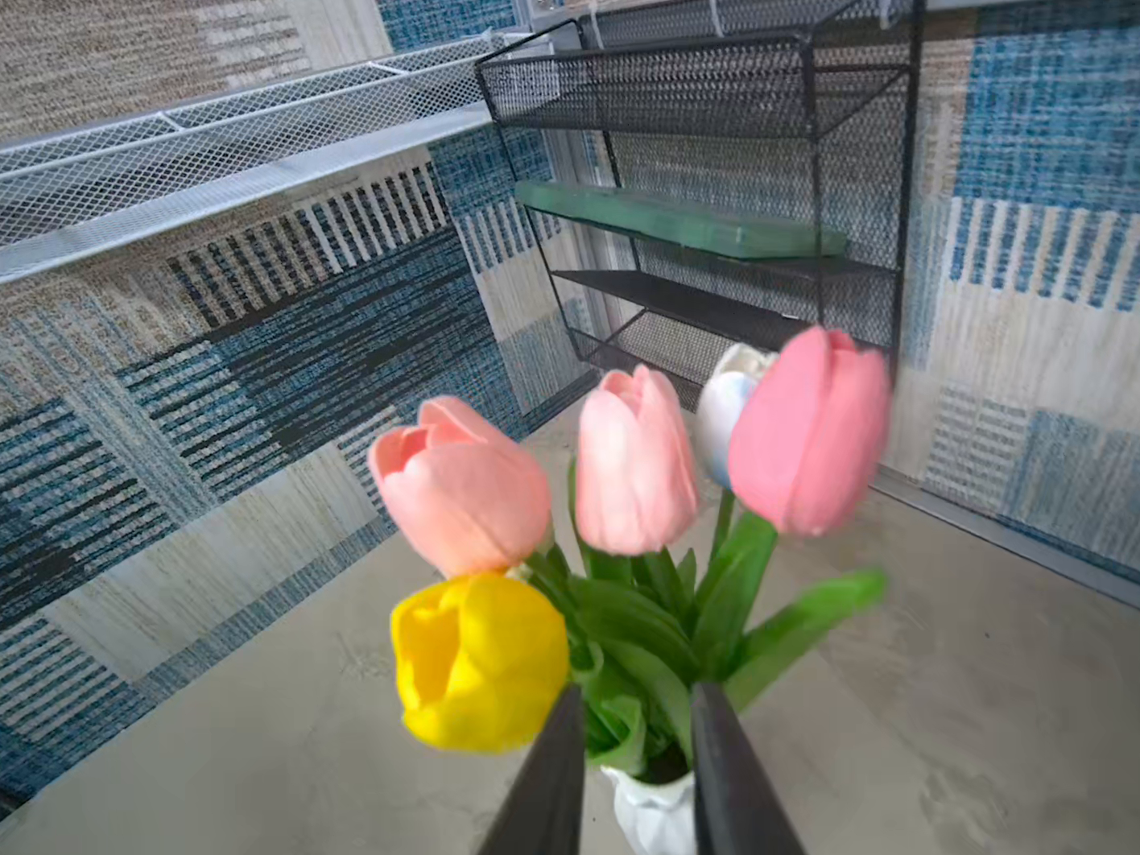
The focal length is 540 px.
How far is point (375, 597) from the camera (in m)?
0.540
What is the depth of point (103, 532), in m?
0.476
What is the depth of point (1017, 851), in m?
0.313
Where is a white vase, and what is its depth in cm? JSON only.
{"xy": [658, 821], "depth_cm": 21.8}
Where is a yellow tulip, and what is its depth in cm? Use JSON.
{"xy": [477, 660], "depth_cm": 9.9}
